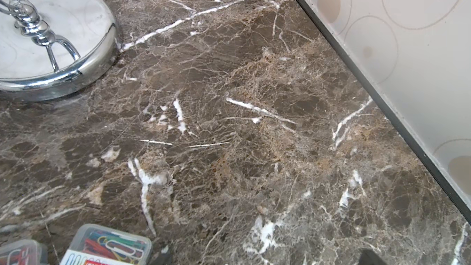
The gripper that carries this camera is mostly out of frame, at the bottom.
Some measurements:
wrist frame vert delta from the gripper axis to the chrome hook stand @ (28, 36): 6.3 cm up
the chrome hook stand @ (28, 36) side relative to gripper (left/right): left
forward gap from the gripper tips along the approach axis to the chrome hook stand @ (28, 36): 18.0 cm
